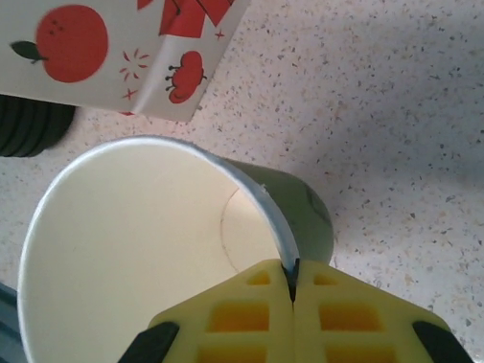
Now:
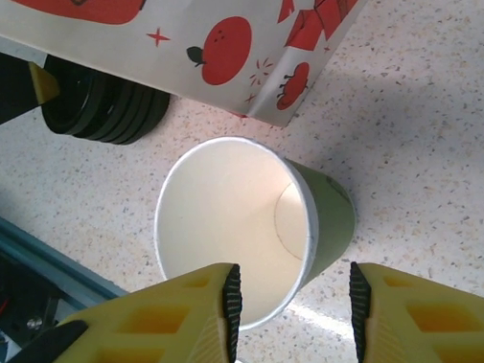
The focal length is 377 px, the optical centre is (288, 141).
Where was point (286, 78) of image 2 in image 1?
[171, 69]
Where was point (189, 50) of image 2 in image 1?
[14, 45]
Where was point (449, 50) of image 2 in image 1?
[341, 25]
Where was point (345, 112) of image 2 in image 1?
[245, 100]
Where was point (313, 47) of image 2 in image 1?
[200, 34]
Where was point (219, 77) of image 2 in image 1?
[74, 73]
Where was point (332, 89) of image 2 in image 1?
[231, 77]
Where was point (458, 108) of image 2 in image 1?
[353, 86]
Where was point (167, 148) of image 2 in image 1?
[79, 154]
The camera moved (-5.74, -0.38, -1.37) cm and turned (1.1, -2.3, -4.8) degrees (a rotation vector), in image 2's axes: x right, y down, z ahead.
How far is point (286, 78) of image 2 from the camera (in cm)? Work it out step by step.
Match in image 1: (171, 69)
Lens distortion: small
With the camera's turn undone = (171, 69) rotated by (-1.1, 2.3, 4.8) degrees = (194, 68)
Parallax in x = 194 - 286 = -92 px
Pixels from centre = 194 - 288 = -94 px
Depth = (focal length * move right - pixels from centre * move ahead) / parallax = (377 * (-5.74) - (-94) * (-1.37)) / (-92) = (-2163.98 - 128.78) / (-92) = -2292.76 / (-92) = 24.9 cm
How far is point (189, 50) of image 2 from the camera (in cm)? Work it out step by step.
Match in image 1: (14, 45)
Lens distortion: too large to triangulate
Depth ~ 17.2 cm
